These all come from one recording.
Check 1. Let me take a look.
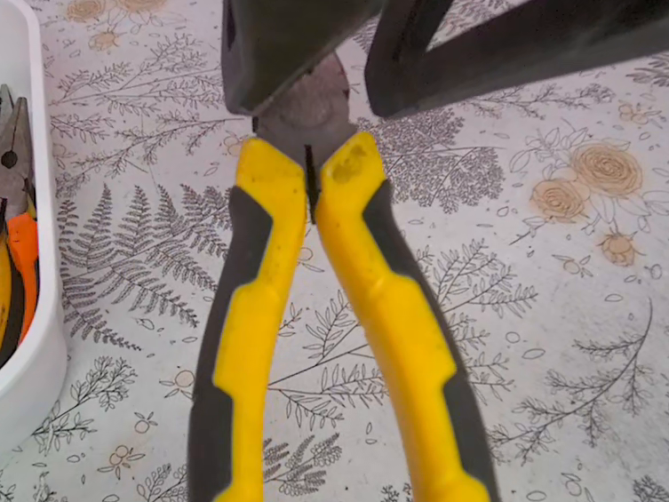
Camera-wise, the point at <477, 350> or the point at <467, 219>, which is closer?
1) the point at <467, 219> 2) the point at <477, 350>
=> 2) the point at <477, 350>
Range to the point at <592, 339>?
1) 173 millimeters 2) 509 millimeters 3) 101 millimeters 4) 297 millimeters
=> 4) 297 millimeters
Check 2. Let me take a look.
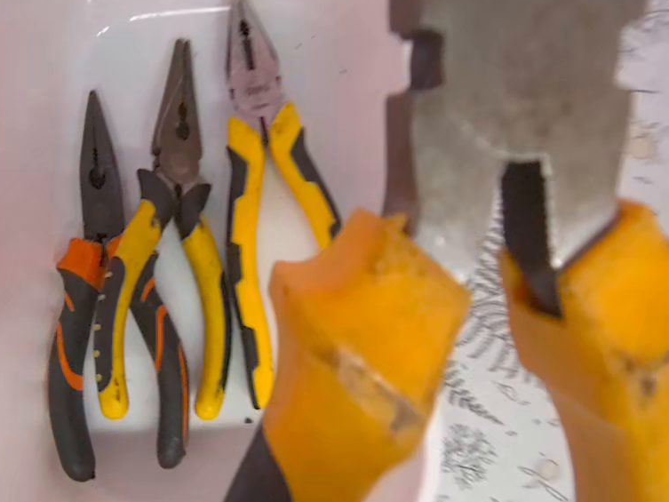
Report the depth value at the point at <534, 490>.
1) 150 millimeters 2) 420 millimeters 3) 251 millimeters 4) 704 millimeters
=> 3) 251 millimeters
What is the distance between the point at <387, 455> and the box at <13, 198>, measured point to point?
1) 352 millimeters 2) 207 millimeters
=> 2) 207 millimeters
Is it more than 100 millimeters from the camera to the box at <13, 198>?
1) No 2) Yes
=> 2) Yes
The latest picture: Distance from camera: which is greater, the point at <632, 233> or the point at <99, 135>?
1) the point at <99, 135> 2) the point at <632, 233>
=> 1) the point at <99, 135>
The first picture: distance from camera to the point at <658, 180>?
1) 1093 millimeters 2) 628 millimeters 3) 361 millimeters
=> 3) 361 millimeters
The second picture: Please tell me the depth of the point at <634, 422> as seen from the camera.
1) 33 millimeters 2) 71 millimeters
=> 2) 71 millimeters
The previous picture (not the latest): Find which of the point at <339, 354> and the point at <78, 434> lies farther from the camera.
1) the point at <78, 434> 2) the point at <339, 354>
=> 2) the point at <339, 354>
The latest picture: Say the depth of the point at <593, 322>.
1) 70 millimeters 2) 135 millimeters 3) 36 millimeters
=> 1) 70 millimeters
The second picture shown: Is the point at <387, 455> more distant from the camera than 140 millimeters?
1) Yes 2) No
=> 2) No
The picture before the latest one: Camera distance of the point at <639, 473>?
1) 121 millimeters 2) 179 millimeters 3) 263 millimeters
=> 3) 263 millimeters
